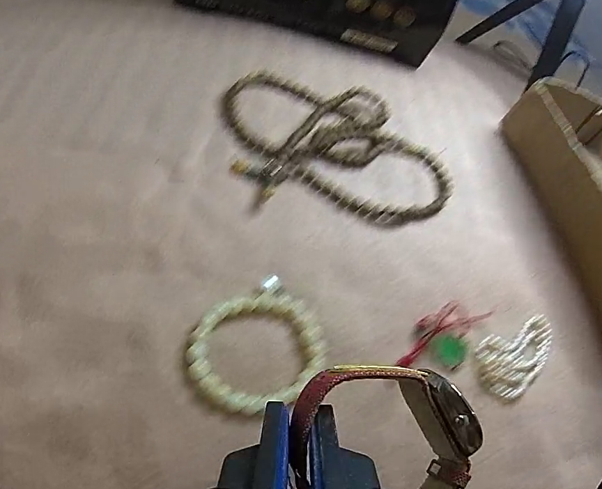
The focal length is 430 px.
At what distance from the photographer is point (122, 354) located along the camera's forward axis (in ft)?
0.583

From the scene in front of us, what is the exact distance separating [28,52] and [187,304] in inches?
9.82

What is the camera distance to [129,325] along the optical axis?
0.185m

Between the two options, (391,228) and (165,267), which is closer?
(165,267)

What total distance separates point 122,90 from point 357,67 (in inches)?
7.38

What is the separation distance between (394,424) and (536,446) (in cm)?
9.9

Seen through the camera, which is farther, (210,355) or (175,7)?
(175,7)

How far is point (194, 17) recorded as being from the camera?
32.6cm

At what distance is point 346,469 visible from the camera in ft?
0.270

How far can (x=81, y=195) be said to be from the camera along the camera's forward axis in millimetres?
212

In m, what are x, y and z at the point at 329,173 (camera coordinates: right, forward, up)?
(0.017, 0.264, 0.044)

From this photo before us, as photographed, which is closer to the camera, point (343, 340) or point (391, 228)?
point (343, 340)

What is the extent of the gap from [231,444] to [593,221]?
0.284 metres

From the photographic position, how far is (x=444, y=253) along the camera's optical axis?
0.256 meters

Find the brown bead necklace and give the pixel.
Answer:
(338, 149)

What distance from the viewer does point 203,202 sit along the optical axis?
22.9 centimetres

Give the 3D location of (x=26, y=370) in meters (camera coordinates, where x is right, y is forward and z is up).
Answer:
(-0.126, 0.161, -0.053)

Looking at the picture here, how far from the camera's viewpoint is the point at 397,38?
1.124 feet
